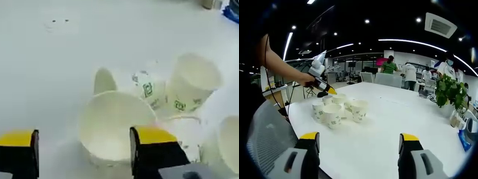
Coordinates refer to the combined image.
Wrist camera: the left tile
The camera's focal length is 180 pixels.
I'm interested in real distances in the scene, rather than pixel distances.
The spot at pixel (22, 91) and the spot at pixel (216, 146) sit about 272 millimetres from each other.
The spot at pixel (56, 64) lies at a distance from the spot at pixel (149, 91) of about 178 millimetres.
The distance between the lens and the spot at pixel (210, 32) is 497 millimetres.
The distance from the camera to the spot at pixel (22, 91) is 249 millimetres.
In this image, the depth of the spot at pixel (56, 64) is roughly 303 millimetres.
